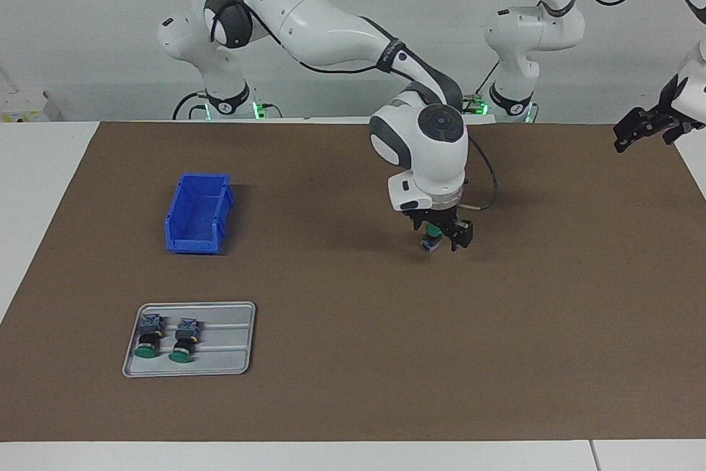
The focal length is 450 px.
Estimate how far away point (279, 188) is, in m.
1.105
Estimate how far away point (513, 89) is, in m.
1.261
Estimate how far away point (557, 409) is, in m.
0.813
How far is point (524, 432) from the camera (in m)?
0.790
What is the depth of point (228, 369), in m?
0.844
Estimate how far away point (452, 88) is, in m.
0.758
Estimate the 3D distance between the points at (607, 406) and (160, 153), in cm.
116.3
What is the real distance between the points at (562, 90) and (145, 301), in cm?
184.7
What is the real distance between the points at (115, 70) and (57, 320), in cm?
126.3
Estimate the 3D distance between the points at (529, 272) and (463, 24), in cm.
110.7
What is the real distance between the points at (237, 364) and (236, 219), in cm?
34.1
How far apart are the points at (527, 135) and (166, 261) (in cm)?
96.5
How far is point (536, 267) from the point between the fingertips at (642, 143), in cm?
33.8
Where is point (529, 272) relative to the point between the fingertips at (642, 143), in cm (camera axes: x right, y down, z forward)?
-12.2, 25.3, 20.4
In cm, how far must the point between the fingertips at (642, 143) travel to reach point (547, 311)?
37.3
